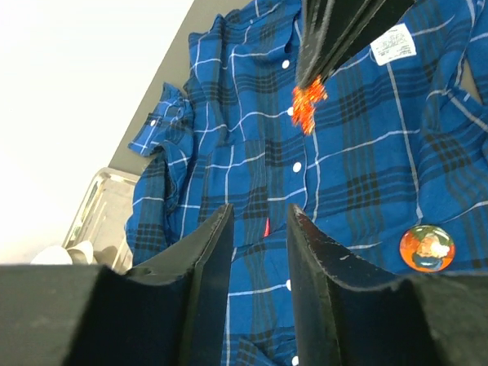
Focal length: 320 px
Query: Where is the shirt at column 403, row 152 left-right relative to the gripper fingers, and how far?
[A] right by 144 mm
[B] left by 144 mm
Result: [A]
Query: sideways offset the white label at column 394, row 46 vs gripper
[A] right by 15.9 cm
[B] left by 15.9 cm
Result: [A]
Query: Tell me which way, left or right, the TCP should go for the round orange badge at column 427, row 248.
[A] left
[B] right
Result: [B]
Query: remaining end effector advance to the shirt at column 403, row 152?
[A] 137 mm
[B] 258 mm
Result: [A]
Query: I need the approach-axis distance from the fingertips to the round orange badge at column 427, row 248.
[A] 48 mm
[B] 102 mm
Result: [A]
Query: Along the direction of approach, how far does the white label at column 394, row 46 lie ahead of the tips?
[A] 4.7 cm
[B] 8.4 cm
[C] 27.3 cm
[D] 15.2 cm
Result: [C]
